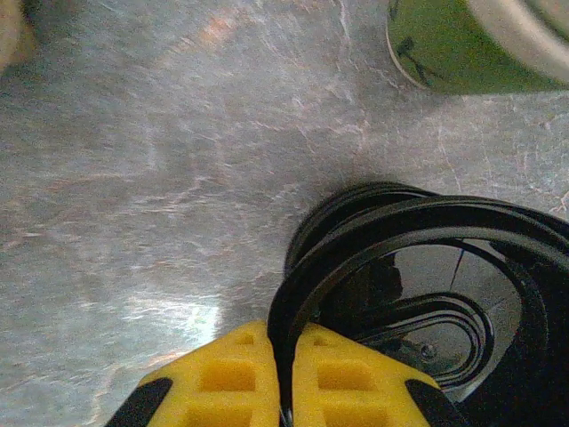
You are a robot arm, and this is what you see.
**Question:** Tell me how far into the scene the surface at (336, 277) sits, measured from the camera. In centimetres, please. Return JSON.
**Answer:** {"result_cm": 7.8}

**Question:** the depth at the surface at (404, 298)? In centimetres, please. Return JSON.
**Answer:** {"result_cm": 10.1}

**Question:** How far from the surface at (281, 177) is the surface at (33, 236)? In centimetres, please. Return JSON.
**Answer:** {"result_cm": 14.1}

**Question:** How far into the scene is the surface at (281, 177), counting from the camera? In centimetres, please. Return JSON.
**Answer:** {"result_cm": 17.8}

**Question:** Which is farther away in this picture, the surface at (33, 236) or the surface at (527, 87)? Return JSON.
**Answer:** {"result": "surface at (33, 236)"}

